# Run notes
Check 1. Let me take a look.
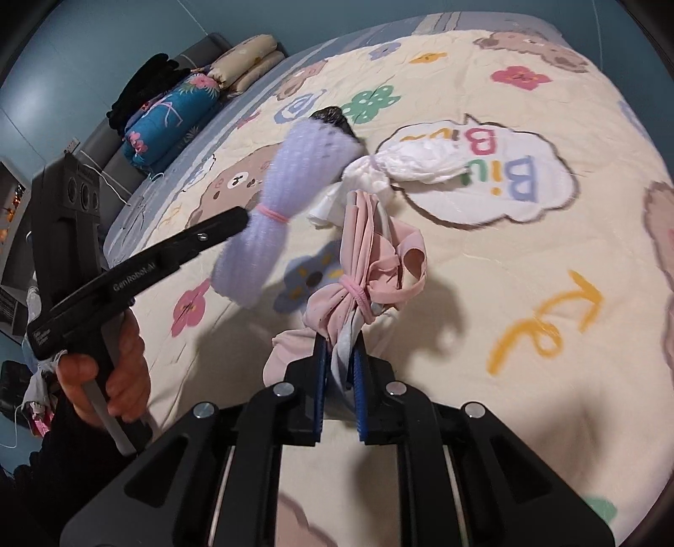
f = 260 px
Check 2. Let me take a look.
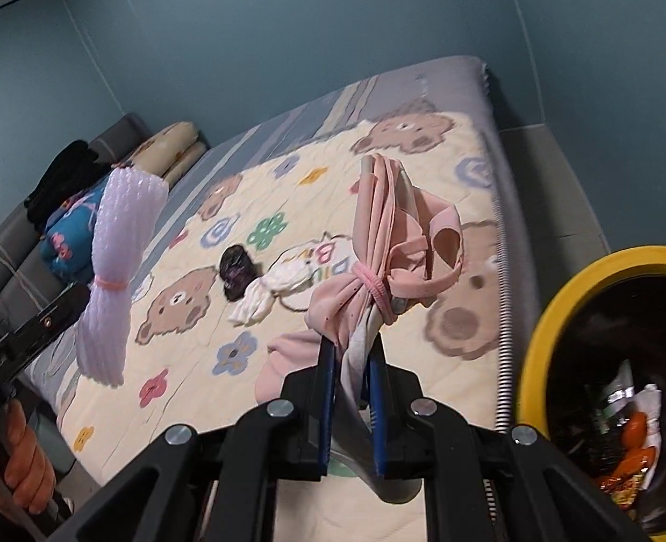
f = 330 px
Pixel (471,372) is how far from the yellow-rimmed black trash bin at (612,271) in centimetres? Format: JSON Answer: {"estimate_cm": 16.2}
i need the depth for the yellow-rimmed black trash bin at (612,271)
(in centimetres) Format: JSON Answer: {"estimate_cm": 21.8}
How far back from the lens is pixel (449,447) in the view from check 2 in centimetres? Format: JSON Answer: {"estimate_cm": 6.5}
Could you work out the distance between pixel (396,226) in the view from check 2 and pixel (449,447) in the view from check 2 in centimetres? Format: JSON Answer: {"estimate_cm": 7.6}
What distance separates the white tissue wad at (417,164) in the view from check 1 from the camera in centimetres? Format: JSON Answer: {"estimate_cm": 19.1}
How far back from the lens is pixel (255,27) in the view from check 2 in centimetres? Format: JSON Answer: {"estimate_cm": 142.2}
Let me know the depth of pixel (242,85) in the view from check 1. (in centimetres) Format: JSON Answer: {"estimate_cm": 120.7}
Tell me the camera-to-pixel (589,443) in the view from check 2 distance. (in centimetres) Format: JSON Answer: {"estimate_cm": 27.1}
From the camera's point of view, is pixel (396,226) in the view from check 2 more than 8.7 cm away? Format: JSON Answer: {"estimate": true}
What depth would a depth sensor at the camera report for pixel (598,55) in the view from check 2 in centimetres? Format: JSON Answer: {"estimate_cm": 46.5}
